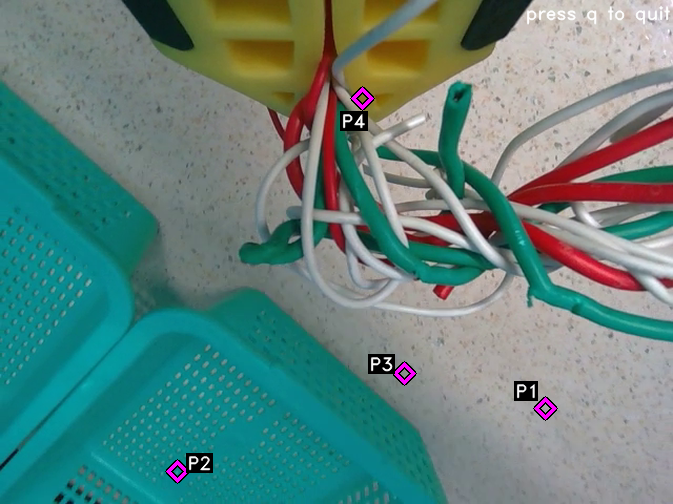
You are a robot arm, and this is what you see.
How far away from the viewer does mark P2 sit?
Somewhere near 408 millimetres.
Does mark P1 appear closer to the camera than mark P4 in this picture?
no
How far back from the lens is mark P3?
Approximately 322 millimetres.
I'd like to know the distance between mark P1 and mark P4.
That's roughly 321 millimetres.
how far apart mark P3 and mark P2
My estimate is 262 millimetres.
